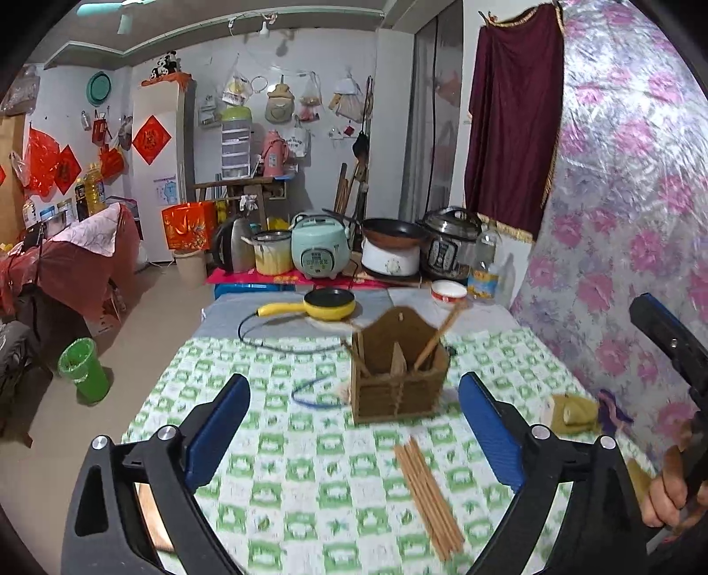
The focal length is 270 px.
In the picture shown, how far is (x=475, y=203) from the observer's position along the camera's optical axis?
1.040m

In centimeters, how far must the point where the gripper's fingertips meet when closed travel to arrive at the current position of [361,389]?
27.1

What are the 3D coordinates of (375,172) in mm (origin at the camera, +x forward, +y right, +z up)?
(2102, 164, 1078)

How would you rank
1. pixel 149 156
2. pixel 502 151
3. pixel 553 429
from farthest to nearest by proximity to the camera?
pixel 149 156
pixel 502 151
pixel 553 429

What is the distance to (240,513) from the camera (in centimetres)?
25.2

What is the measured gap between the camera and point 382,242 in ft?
2.983

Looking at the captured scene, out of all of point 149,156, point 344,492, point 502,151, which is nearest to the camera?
point 344,492

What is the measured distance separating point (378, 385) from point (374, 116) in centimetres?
217.6

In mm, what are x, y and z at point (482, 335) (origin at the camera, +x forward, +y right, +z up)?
(671, 341, -93)

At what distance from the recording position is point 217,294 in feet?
3.154

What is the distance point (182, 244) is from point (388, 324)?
188.2cm

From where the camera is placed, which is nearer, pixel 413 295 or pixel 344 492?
pixel 344 492

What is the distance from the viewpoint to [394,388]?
15.40 inches

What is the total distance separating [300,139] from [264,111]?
441 mm

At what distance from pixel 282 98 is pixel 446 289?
2.103m

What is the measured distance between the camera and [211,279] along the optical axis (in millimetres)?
963

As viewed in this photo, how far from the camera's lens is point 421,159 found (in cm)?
209.3

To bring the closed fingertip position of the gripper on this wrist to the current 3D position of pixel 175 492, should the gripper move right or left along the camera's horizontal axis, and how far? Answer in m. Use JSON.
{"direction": "left", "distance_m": 0.044}

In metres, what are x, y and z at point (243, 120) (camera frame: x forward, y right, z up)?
(1.573, -0.835, 1.342)

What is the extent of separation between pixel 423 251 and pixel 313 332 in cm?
57.0

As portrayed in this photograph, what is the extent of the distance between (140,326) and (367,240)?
4.933 ft

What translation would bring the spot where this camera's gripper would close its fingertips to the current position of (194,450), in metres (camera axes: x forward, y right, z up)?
(-0.068, -0.049, -0.011)

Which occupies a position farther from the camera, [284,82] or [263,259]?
[284,82]

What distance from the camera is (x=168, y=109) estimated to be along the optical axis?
1.374m

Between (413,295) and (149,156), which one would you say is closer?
(413,295)

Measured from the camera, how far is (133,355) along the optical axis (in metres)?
1.111

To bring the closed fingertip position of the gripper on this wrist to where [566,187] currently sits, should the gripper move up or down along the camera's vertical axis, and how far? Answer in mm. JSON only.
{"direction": "up", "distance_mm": 350}
